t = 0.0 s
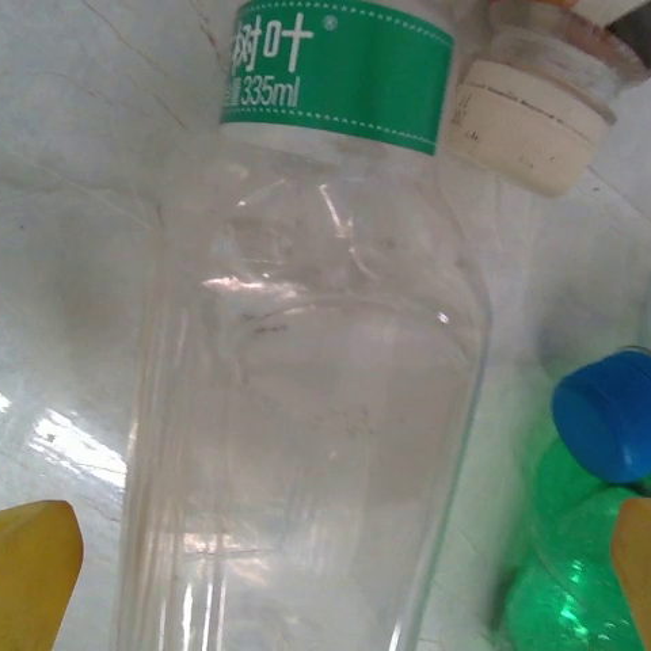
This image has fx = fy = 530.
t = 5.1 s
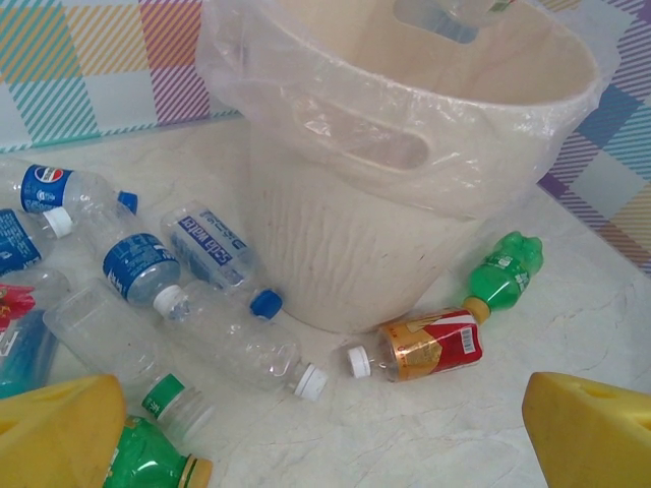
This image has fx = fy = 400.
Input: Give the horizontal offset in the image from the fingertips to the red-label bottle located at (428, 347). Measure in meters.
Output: right: 0.106
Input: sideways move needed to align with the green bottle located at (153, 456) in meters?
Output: left: 0.126
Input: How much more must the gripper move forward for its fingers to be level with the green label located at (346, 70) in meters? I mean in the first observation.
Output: 0.027
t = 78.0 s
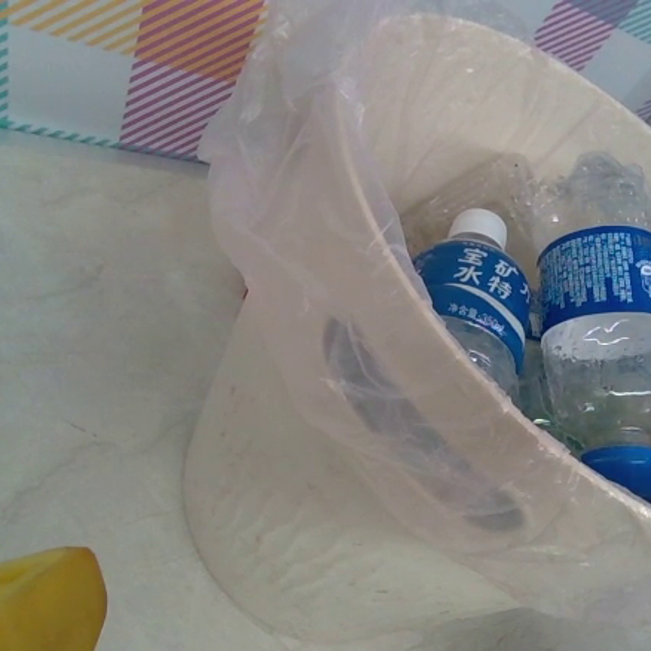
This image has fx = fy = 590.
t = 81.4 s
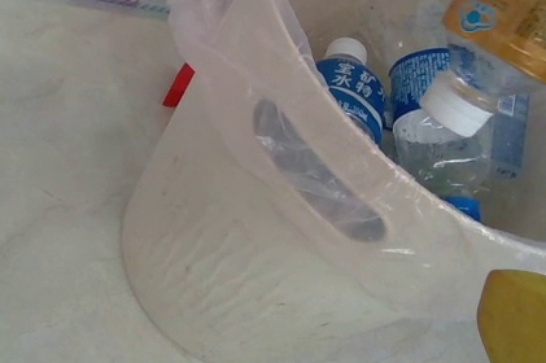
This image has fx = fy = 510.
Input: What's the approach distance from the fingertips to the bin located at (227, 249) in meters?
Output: 0.176
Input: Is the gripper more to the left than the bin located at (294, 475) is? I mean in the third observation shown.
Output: no
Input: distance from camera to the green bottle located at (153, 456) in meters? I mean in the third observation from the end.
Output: 0.298
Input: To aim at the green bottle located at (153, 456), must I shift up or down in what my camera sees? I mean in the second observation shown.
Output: down
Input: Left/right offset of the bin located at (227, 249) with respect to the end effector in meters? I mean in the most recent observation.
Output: right: 0.005
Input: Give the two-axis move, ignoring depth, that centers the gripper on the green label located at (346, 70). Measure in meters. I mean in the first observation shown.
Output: right: 0.000, then up: 0.072
